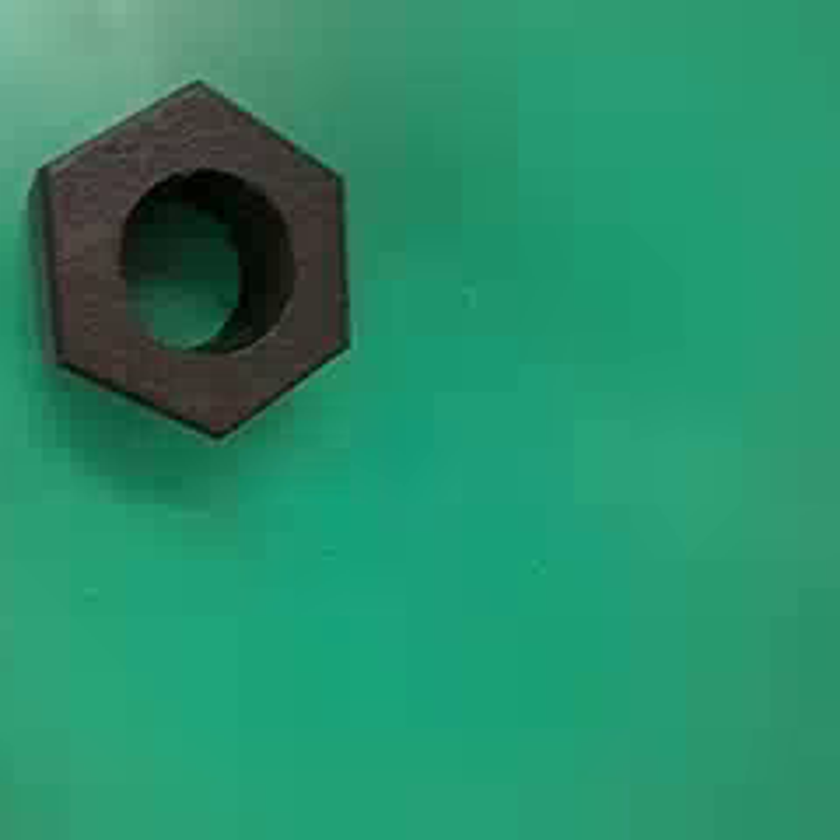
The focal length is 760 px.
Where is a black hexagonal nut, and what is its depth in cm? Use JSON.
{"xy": [190, 152], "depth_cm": 20.2}
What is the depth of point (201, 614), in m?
0.272
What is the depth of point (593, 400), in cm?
33.2
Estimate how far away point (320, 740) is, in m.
0.297
